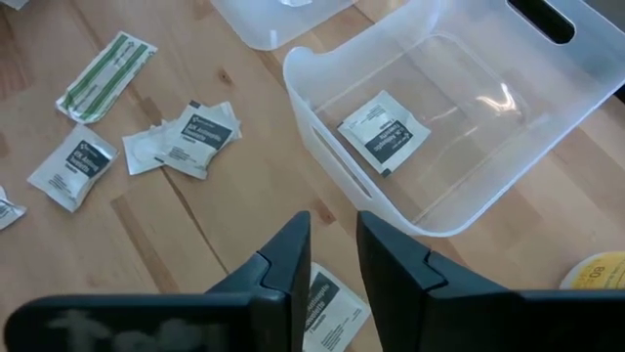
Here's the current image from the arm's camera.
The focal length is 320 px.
- Interpolating halfway from the square packet at [383, 130] toward the white packet at [65, 176], is the new point to the left or right of where you started?
- Left
- Which side of the square packet at [383, 130], right or left in the camera view, faces away from the white packet at [65, 176]?
- Right
